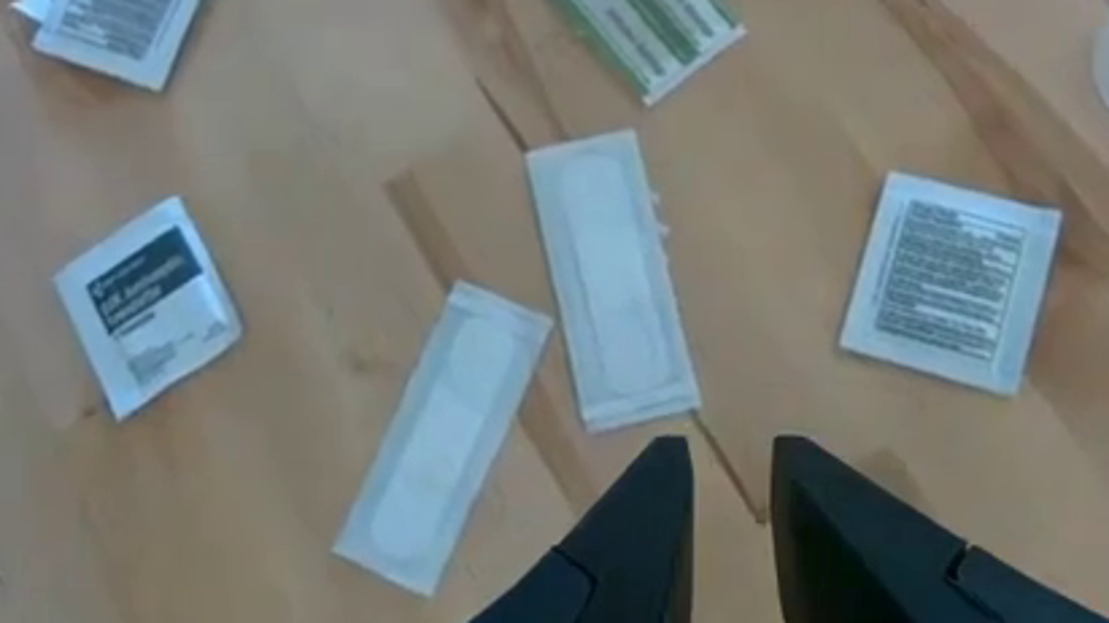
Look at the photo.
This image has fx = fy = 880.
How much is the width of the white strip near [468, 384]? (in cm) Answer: 3.3 cm
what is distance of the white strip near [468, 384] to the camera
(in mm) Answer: 265 mm
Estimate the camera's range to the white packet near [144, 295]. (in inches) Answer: 11.0 in
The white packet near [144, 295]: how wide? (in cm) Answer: 5.0 cm
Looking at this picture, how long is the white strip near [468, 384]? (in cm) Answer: 8.9 cm
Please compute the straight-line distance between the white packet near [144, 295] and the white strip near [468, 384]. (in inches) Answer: 4.4 in
